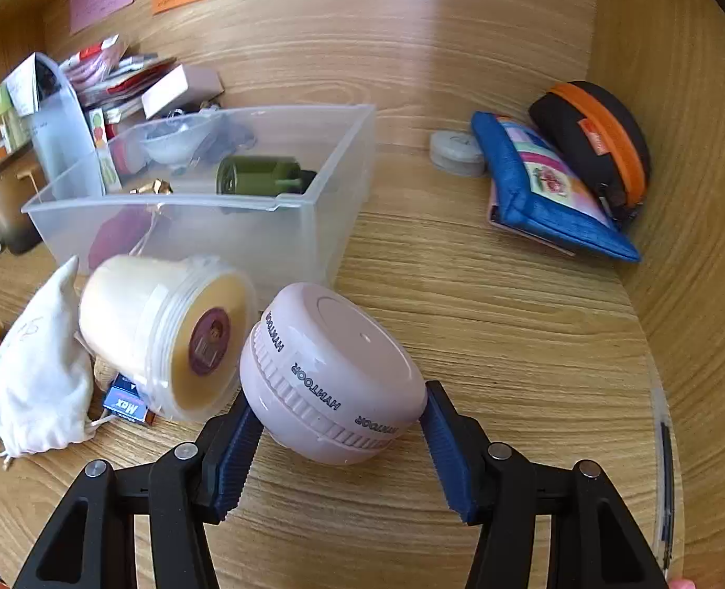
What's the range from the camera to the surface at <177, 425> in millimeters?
It's roughly 124 mm from the lens.

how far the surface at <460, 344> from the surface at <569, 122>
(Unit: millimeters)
That's roughly 200 mm.

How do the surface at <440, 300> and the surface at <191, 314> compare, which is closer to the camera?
The surface at <191, 314> is closest.

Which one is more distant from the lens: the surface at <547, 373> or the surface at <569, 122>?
That's the surface at <569, 122>.

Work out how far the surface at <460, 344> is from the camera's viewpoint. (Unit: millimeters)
166 mm, roughly.

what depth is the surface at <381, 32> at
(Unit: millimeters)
261 mm, roughly.

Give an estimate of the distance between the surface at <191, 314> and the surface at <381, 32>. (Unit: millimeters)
Approximately 342 mm.

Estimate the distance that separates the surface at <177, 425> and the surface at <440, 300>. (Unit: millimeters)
That's roughly 157 mm.

